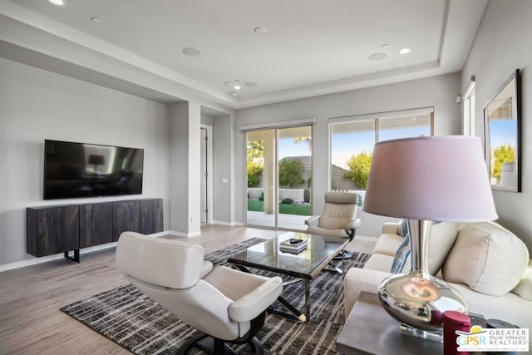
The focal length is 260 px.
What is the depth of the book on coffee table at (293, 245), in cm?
287.5
